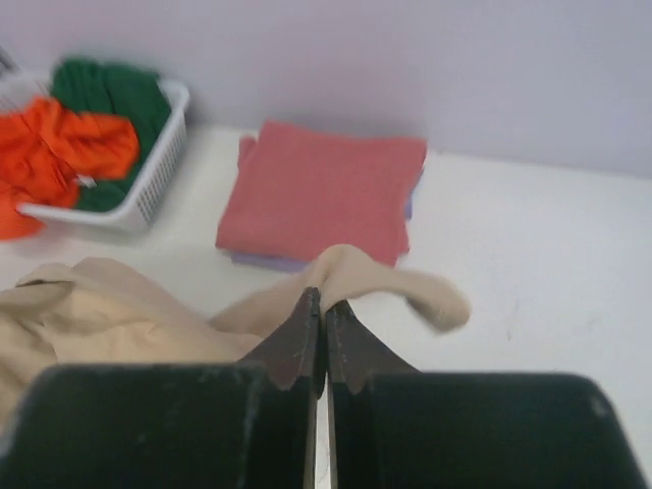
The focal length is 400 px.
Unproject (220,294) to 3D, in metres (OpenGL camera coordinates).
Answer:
(-0.152, -0.066, -0.562)

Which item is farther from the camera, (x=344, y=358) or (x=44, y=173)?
(x=44, y=173)

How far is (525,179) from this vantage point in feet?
2.13

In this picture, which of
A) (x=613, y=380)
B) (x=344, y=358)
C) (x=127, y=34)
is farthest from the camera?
(x=127, y=34)

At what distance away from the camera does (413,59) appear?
509 millimetres

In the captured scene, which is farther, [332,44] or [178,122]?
[178,122]

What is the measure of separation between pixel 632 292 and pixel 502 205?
0.696ft

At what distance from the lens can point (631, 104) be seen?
49.8 centimetres

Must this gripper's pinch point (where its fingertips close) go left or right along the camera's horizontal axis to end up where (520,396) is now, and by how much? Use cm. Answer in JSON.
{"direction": "right", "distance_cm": 1.7}

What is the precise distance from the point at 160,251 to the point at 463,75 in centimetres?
49.4

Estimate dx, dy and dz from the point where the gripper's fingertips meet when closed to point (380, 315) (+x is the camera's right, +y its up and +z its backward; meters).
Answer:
(0.073, -0.074, -0.396)

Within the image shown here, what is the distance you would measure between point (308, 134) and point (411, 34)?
0.21 m

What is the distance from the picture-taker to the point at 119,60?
62.8cm

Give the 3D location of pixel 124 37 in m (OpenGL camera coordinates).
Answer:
(-0.302, 0.313, -0.584)

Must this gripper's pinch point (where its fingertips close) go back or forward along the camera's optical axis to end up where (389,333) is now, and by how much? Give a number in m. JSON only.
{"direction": "forward", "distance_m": 0.382}

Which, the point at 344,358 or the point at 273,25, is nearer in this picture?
the point at 344,358

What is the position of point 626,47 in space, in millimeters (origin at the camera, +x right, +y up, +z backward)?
(330, 223, -438)

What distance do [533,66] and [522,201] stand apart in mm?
217

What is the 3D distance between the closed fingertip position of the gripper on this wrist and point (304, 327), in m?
0.05

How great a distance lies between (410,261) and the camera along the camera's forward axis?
581 millimetres

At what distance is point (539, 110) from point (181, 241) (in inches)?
21.50

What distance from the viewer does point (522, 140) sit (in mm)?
588

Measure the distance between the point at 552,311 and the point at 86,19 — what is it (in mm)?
782

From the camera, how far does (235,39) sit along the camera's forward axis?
0.54 meters

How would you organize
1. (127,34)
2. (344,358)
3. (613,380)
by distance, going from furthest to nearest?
(127,34) → (613,380) → (344,358)

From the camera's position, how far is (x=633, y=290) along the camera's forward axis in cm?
55.2

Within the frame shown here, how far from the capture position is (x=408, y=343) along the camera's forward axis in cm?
52.4
